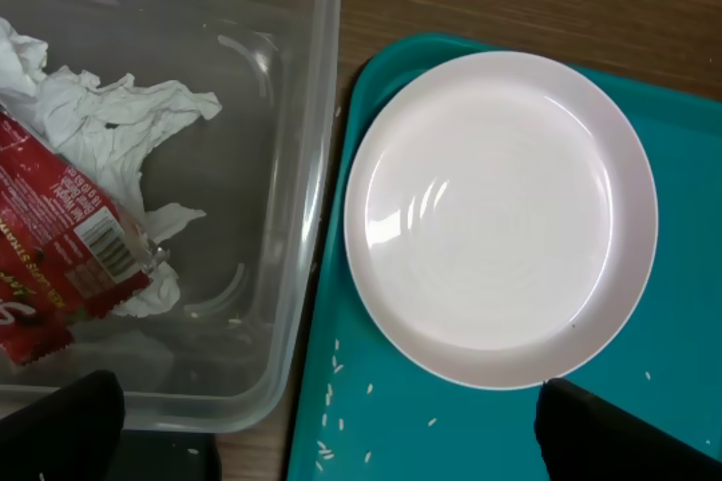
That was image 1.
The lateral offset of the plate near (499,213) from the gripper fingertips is 10.2 centimetres to the right.
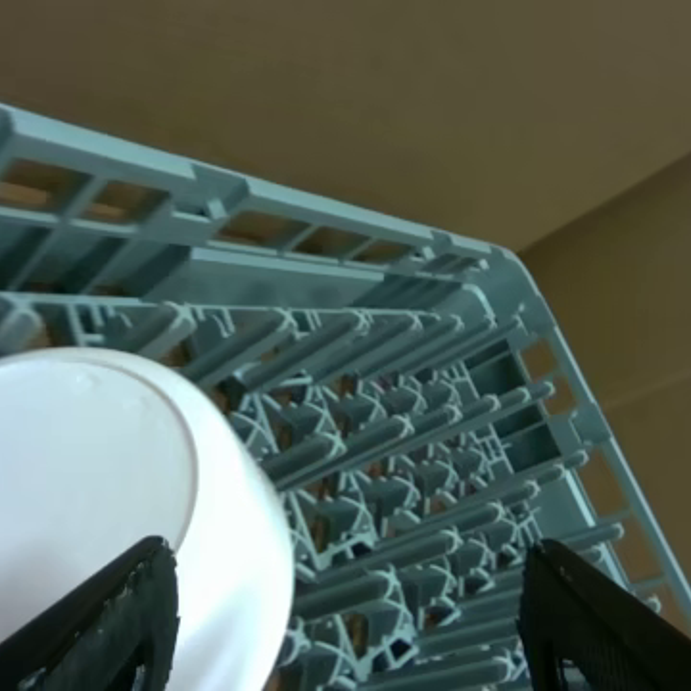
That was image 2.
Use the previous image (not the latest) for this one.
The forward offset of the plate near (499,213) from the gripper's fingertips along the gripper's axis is 17.1 centimetres.
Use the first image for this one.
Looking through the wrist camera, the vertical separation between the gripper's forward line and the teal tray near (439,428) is 14.2 centimetres down.
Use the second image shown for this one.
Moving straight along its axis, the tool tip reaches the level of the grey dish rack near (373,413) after 25.6 centimetres.
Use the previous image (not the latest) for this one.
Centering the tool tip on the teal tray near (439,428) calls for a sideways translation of 6.5 centimetres to the right.
